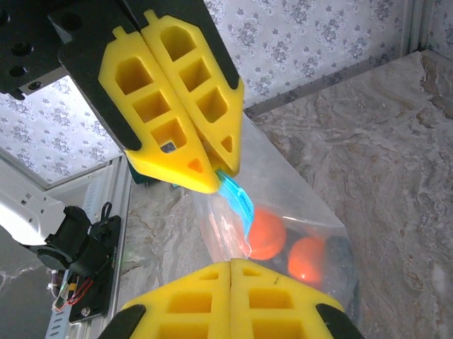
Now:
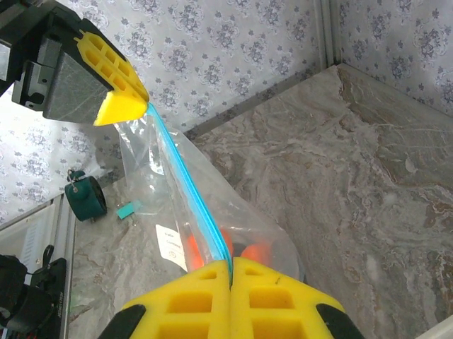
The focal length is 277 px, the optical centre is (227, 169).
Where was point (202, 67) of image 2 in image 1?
[271, 43]
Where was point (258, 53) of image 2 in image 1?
[333, 32]
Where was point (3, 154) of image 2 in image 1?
[75, 113]
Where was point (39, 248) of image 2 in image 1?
[98, 203]
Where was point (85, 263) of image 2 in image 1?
[138, 223]
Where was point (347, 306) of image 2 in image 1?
[402, 313]
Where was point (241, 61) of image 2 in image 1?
[313, 40]
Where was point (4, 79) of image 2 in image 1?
moved
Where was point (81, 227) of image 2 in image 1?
[136, 190]
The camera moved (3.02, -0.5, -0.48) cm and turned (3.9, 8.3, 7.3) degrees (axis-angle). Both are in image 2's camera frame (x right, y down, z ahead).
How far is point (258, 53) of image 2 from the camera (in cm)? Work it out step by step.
Same point in image 1: (333, 32)
Lens distortion: small
Corrected for the turn = (333, 32) rotated by (-3.9, -8.3, -7.3) degrees = (271, 50)
Shift in x = 271 - 258 = 13 px
Pixels from centre = 271 - 227 = 44 px
Depth = (focal length * move right - pixels from centre * move ahead) / shift = (277 * 3.02 - 44 * (-0.48)) / 13 = (836.54 - (-21.12)) / 13 = 857.66 / 13 = 66.0 cm
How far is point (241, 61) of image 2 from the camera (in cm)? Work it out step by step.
Same point in image 1: (313, 40)
Lens distortion: small
Corrected for the turn = (313, 40) rotated by (-3.9, -8.3, -7.3) degrees = (254, 59)
Shift in x = 254 - 241 = 13 px
Pixels from centre = 254 - 227 = 27 px
Depth = (focal length * move right - pixels from centre * move ahead) / shift = (277 * 3.02 - 27 * (-0.48)) / 13 = (836.54 - (-12.96)) / 13 = 849.5 / 13 = 65.3 cm
